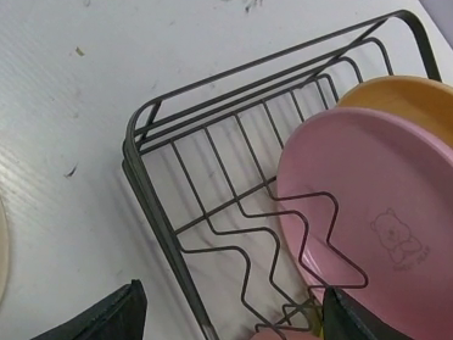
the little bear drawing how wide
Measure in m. Approximately 0.032 m.
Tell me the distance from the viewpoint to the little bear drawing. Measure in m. Approximately 0.320 m.
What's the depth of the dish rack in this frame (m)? Approximately 0.386 m.
